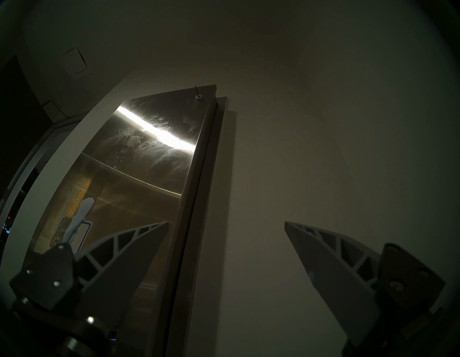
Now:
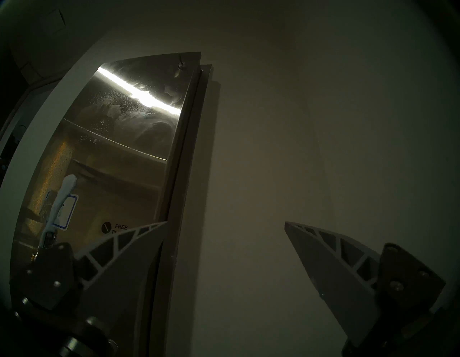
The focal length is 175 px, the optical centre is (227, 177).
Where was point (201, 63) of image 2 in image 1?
[217, 95]
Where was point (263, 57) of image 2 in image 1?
[275, 85]
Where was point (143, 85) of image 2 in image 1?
[162, 117]
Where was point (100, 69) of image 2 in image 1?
[120, 107]
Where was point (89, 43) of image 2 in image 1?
[111, 87]
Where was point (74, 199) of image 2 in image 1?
[88, 226]
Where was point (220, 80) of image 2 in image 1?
[235, 110]
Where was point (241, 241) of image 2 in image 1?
[271, 273]
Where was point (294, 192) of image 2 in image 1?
[326, 212]
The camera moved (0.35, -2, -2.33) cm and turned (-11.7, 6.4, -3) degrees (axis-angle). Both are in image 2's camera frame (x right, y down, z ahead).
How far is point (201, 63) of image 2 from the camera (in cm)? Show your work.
Same point in image 1: (217, 95)
Lens distortion: too large to triangulate
Depth by eye ≈ 49.4 cm
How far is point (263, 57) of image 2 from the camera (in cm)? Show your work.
Same point in image 1: (275, 85)
Lens distortion: too large to triangulate
Depth by eye ≈ 50.4 cm
